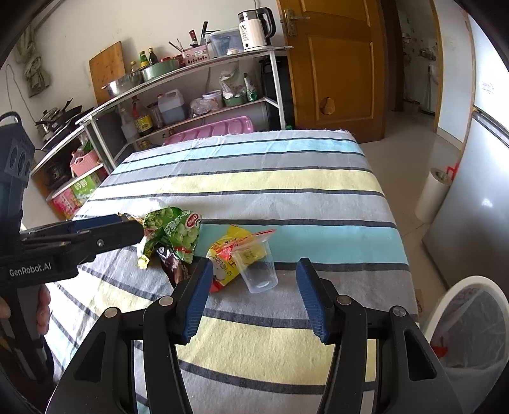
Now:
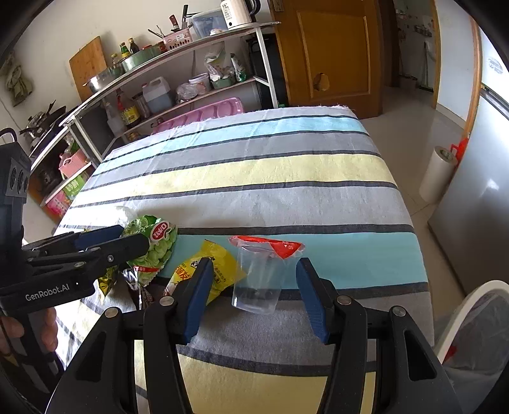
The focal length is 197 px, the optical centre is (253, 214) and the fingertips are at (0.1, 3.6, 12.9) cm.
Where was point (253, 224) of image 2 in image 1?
[270, 217]
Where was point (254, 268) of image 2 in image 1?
[272, 248]
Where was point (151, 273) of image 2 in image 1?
[189, 253]
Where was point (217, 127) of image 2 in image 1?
[236, 142]
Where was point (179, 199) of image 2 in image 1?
[206, 197]
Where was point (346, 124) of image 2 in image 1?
[346, 146]
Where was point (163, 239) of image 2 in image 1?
[194, 227]
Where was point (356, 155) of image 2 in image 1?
[352, 171]
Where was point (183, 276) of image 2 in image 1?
[220, 252]
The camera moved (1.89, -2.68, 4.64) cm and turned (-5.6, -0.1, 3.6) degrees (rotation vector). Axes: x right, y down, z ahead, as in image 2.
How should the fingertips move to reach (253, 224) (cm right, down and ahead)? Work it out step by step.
Same point in image 1: (270, 217)
Lens distortion: small
Corrected for the turn = (270, 217) rotated by (5.6, 0.1, -3.6) degrees = (270, 197)
Parallax in y = 197 - 224 = -27 px
Pixels from centre = 197 - 214 = -17 px
Depth = (focal length × move down - pixels from centre × move ahead) / parallax = (197 × (-2.68) - (-17) × 4.64) / (-27) = (-527.96 - (-78.88)) / (-27) = -449.08 / (-27) = 16.6 cm
Right of the camera = (x - centre x) × depth / focal length = (253 - 253) × 16.6 / 197 = 0.0 cm
Down from the camera = (y - centre y) × depth / focal length = (224 - 214) × 16.6 / 197 = 0.8 cm
From the fingertips = (right, down, depth) - fingertips = (0.0, 0.8, 16.6) - (0.1, 3.6, 12.9) = (-0.1, -2.8, 3.7) cm
Is that point where the fingertips would close? no
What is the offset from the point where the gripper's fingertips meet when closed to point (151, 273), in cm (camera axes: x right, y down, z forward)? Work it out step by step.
Same point in image 1: (189, 253)
Lens distortion: too large to triangulate
Depth by eye ≈ 14.2 cm
Right of the camera ≈ -8.4 cm
Down from the camera ≈ 4.9 cm
From the fingertips = (right, down, depth) - fingertips = (-8.4, 4.9, 14.2) - (0.1, 3.6, 12.9) = (-8.5, 1.3, 1.3) cm
Is that point where the fingertips would close? no
